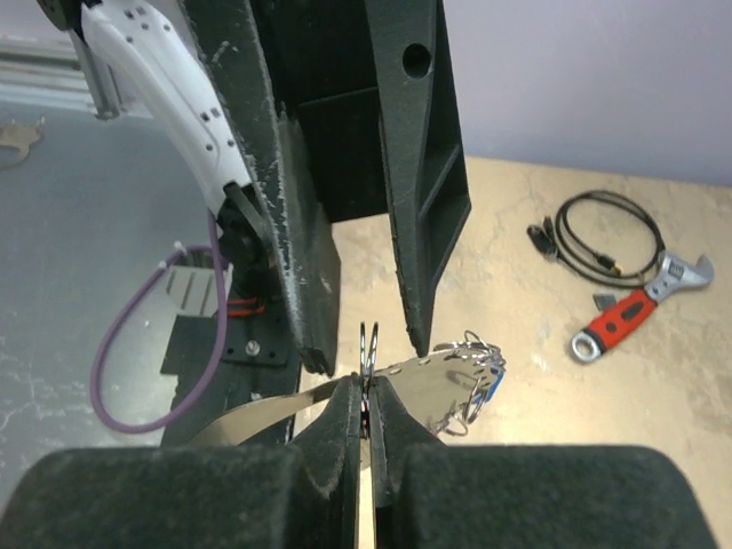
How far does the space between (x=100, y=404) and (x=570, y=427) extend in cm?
43.8

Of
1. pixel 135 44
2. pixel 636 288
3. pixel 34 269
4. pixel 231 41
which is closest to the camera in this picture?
pixel 231 41

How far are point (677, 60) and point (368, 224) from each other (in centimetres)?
44.4

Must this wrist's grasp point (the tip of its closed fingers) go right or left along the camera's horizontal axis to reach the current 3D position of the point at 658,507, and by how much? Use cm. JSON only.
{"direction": "right", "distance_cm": 1.9}

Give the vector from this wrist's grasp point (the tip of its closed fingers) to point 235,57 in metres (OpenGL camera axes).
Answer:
(-0.038, 0.091, 0.004)

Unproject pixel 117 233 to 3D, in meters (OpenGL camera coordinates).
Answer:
(-0.277, 0.045, -0.556)

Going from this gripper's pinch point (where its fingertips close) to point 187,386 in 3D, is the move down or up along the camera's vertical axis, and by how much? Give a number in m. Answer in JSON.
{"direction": "down", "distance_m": 0.075}

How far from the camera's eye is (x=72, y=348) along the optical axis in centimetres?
47.0

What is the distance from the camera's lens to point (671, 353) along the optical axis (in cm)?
54.5

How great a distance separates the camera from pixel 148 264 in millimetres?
536

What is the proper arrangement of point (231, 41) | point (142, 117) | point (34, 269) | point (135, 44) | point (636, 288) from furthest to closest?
point (142, 117) > point (636, 288) > point (34, 269) > point (135, 44) > point (231, 41)

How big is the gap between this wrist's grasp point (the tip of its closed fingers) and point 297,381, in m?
0.35

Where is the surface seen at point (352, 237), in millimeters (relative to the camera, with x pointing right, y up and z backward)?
(-16, 45, -600)

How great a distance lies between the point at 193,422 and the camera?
0.44 meters

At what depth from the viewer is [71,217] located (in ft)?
1.85

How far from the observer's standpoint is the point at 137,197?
1.942 feet

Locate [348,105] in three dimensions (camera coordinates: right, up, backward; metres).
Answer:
(-0.006, 0.056, -0.165)

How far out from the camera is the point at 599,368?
1.719 feet

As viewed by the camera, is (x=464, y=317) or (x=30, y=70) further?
(x=30, y=70)

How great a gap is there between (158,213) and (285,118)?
19.12 inches

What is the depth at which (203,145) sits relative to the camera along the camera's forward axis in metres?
0.41

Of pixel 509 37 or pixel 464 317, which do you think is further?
pixel 509 37

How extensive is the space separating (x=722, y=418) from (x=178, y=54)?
0.63m

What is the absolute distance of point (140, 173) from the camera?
2.017 feet

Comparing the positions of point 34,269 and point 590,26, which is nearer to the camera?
point 34,269

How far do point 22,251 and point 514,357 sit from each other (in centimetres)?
53.5

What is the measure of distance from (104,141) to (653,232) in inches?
28.80
